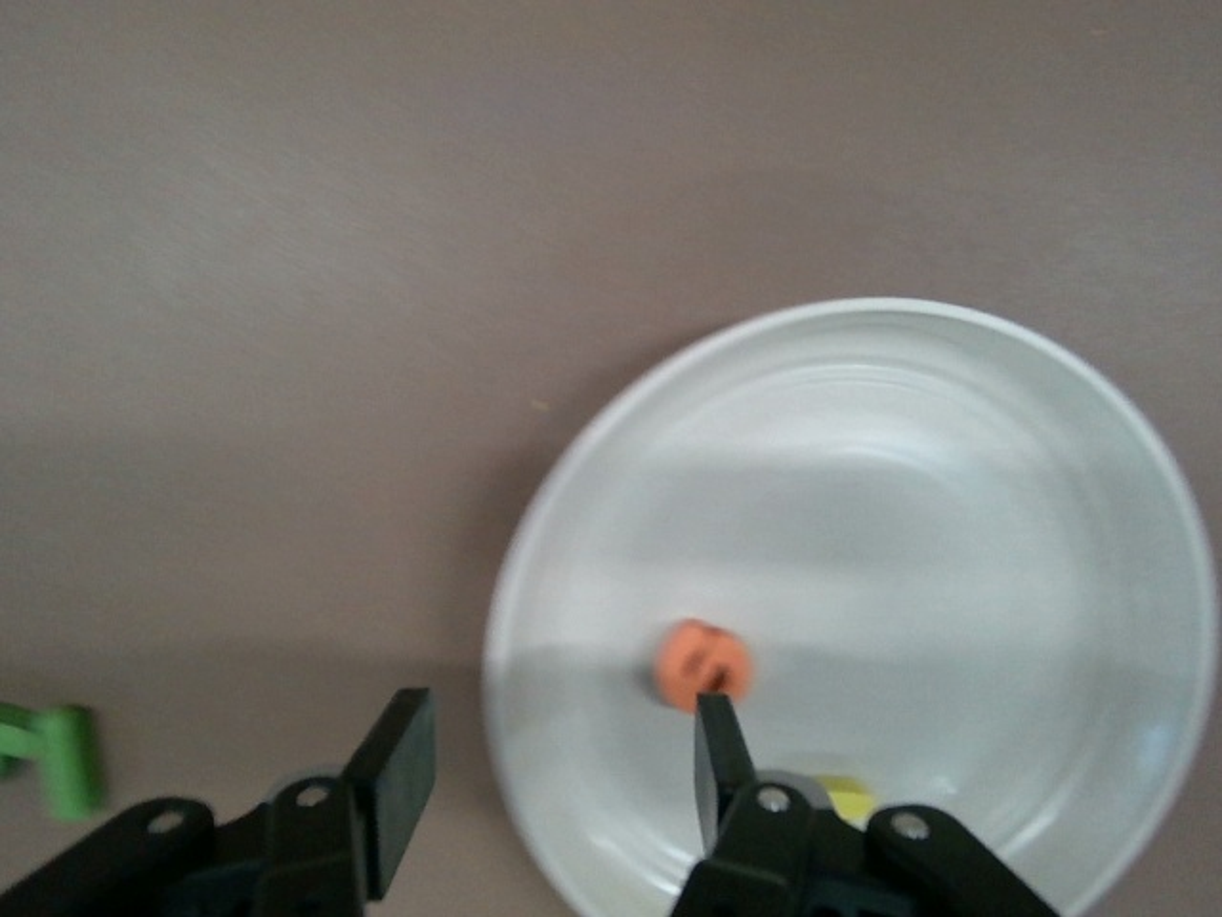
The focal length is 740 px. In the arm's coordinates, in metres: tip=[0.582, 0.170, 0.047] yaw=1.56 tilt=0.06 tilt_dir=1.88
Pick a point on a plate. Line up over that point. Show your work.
Plate: pixel (917, 495)
Where the gripper would land: (567, 661)
Offset right in the picture: about 0.102 m
Offset up in the picture: about 0.044 m
Picture right, in the arm's axes = (cos(yaw), sin(yaw)) = (cos(1.56), sin(1.56)) = (0.011, 1.000)
Picture up, in the arm's axes = (-sin(yaw), cos(yaw)) = (-1.000, 0.011)
Move = offset right * picture right + offset up * picture up = 0.102 * (0.011, 1.000) + 0.044 * (-1.000, 0.011) = (-0.043, 0.102) m
New position = tip + move = (0.582, 0.170) + (-0.043, 0.102) = (0.539, 0.272) m
Distance to move = sqrt((-0.043)^2 + 0.102^2) = 0.111 m
Lined up before moving (within 0.02 m)? 0.111 >= 0.02, so no
